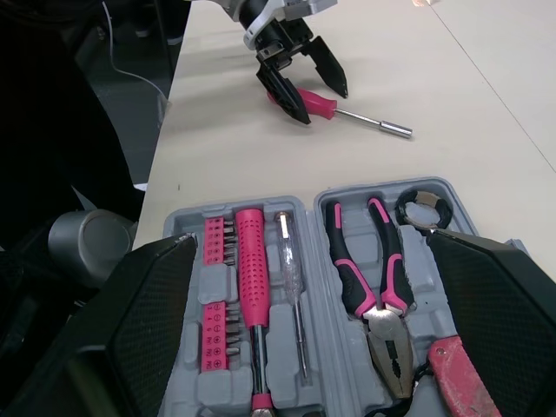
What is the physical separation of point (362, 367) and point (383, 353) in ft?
0.054

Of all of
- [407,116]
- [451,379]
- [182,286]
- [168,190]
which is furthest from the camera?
[407,116]

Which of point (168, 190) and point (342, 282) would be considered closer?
point (342, 282)

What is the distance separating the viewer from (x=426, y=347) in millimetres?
224

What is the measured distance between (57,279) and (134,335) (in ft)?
1.132

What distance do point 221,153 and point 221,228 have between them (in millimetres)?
109

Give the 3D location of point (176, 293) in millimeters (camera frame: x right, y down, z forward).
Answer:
(-25, 20, 83)

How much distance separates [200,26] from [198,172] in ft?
1.128

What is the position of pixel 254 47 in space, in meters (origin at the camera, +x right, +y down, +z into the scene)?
(-0.025, -0.176, 0.369)

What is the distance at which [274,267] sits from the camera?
10.47 inches

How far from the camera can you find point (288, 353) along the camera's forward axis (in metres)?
0.223

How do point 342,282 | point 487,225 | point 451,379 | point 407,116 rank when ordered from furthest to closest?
point 407,116 → point 487,225 → point 342,282 → point 451,379

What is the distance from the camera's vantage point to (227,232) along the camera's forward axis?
285mm

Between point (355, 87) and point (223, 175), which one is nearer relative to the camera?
point (223, 175)

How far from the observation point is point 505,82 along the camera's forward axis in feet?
1.364

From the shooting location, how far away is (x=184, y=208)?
300 mm

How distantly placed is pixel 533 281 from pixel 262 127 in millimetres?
344

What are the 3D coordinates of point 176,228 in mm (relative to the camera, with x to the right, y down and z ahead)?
(-86, 17, 291)

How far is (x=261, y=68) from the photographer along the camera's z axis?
360mm

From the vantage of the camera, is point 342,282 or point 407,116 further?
point 407,116

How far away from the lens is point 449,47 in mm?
472

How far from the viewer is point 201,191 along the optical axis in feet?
1.085

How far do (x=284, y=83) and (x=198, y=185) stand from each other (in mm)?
140
